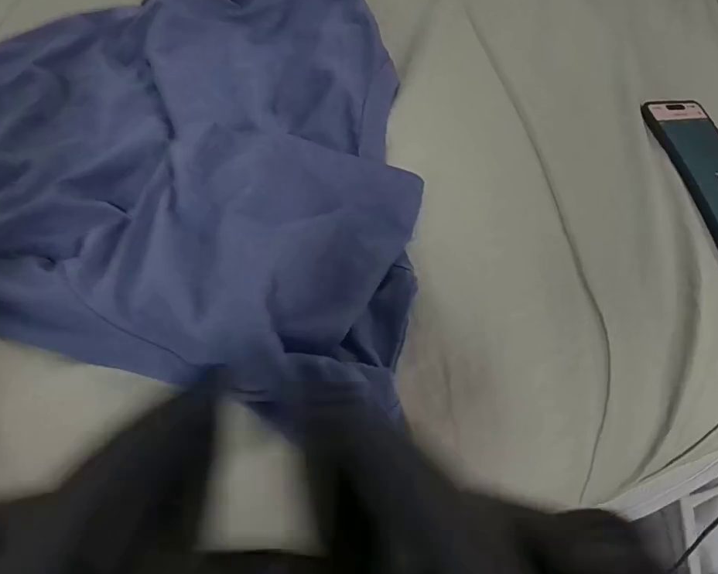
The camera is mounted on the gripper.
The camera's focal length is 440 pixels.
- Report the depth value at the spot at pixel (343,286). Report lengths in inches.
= 8.0
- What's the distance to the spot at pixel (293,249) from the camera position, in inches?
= 8.5
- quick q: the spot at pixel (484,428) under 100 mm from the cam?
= no
